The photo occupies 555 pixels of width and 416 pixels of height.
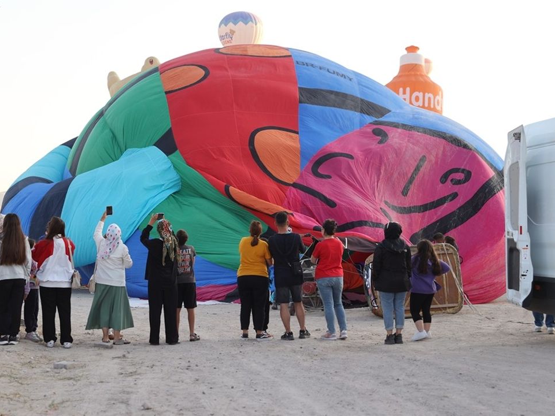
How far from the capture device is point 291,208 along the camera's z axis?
576 inches

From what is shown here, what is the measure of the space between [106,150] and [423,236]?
712cm

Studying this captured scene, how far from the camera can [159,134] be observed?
16390 mm

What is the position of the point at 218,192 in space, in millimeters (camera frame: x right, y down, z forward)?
(-1111, -290, 15016)

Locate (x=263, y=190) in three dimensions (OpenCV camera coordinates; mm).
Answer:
(-267, -320, 14922)

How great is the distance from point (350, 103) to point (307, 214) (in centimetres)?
349

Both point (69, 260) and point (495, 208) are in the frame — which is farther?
point (495, 208)

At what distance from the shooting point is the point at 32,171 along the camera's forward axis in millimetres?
19614

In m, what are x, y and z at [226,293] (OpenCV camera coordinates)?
(-0.91, 1.53, 14.18)

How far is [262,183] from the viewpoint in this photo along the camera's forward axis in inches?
592

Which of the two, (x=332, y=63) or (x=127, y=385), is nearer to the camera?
(x=127, y=385)

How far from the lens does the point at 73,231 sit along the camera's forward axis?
596 inches

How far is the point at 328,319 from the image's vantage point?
30.0 feet

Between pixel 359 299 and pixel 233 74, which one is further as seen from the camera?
pixel 233 74

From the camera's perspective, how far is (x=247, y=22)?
27308 mm

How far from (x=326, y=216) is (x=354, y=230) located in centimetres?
74

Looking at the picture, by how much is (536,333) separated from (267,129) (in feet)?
26.0

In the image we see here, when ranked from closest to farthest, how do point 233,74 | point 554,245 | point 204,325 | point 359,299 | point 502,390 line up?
point 502,390 < point 554,245 < point 204,325 < point 359,299 < point 233,74

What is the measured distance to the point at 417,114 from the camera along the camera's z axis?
17.0m

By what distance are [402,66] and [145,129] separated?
11.7 metres

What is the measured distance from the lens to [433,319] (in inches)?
439

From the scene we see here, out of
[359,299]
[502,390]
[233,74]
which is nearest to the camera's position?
[502,390]

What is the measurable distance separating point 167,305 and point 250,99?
8184mm
